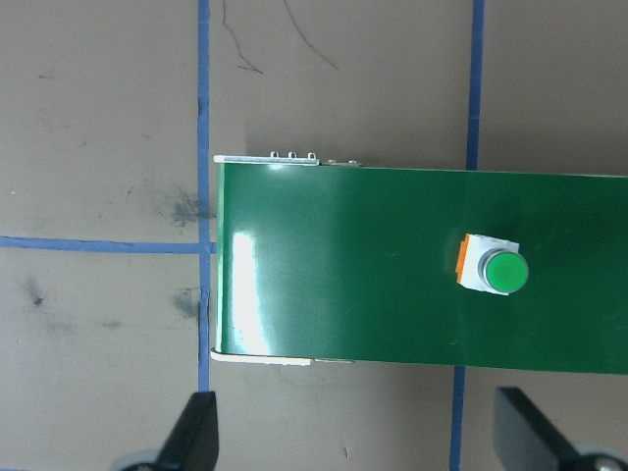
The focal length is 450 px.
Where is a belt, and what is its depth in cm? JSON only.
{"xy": [343, 265], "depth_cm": 35.1}
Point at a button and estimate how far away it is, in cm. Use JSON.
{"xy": [490, 267], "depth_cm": 30.1}
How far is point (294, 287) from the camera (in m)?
0.354
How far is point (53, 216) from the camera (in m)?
0.431
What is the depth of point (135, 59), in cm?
41.4
